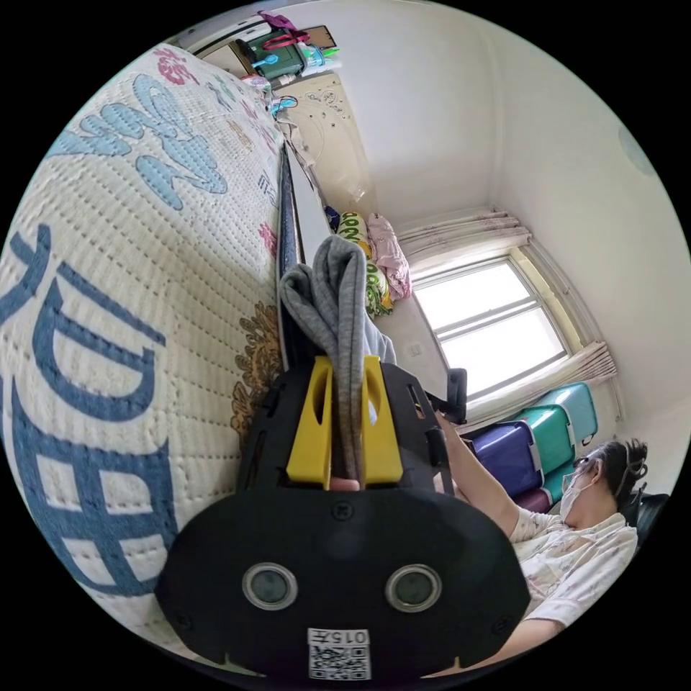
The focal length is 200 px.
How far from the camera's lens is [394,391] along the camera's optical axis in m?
0.09

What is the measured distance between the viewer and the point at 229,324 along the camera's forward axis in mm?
103

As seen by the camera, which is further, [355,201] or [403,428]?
[355,201]

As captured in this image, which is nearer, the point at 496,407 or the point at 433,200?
the point at 496,407

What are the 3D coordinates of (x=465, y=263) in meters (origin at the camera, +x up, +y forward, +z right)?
(1.062, 2.033, 1.364)

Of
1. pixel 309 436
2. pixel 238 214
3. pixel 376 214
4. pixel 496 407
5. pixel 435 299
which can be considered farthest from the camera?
pixel 435 299

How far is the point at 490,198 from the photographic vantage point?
6.058 feet

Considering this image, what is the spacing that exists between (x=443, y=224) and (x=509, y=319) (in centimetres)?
135.9

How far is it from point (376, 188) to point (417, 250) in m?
0.85

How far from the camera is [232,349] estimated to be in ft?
0.32

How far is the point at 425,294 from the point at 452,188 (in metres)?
1.45

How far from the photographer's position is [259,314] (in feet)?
0.45

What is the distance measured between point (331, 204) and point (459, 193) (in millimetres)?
1647

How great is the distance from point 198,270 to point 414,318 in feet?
6.19

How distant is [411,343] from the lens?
1.76 metres

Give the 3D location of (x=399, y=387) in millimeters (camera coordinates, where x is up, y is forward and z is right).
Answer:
(-17, 96, 24)

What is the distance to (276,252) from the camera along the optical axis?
0.647 feet

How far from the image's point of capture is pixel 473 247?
1.84 metres

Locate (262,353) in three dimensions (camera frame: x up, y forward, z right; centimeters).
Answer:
(0.0, 12.7, -5.9)

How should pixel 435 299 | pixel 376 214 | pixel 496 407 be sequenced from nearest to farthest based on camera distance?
pixel 496 407, pixel 376 214, pixel 435 299

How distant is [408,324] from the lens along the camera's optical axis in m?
1.82

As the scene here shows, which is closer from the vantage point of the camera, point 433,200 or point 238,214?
point 238,214

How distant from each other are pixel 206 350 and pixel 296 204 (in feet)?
1.25
